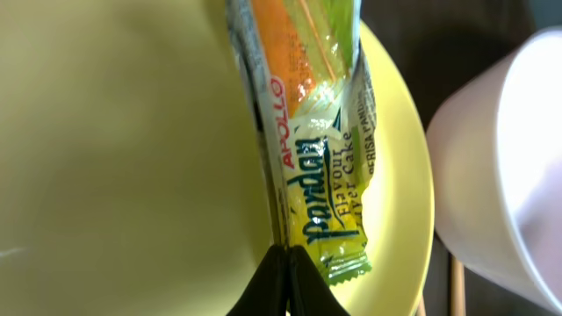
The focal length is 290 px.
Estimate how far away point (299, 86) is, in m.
0.096
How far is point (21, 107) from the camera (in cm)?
9.4
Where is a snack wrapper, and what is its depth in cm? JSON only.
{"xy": [293, 35], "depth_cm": 9.4}
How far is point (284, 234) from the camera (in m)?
0.102
